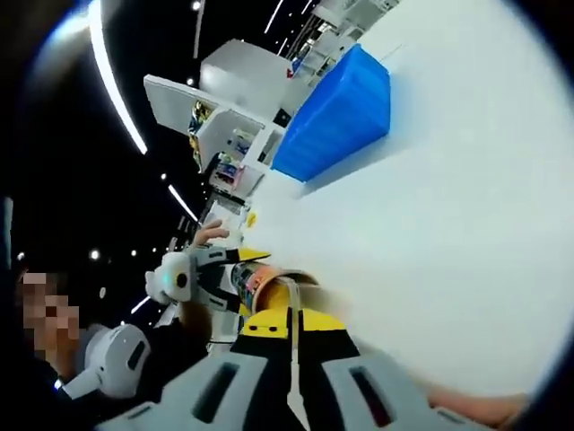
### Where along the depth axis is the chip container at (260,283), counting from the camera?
15.2 cm.

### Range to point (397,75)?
19.4 cm.

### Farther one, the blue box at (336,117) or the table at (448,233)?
The blue box.

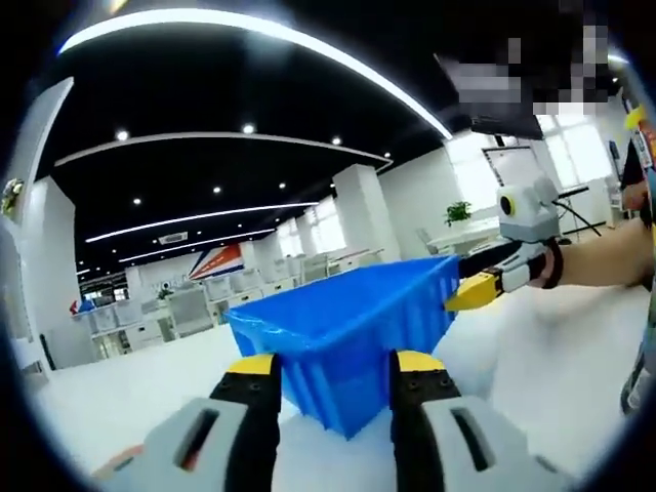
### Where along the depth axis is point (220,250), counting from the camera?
631.0 cm.

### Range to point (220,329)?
70.4 cm.

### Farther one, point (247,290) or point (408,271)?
Point (247,290).

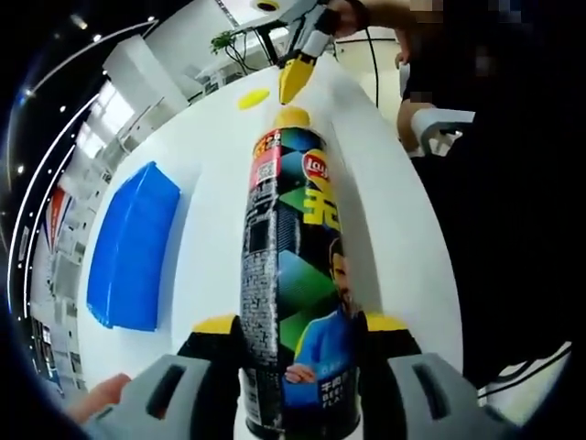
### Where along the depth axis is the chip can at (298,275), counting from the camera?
8.6 cm.

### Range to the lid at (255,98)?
34.9 cm.

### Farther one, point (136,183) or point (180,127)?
Point (180,127).

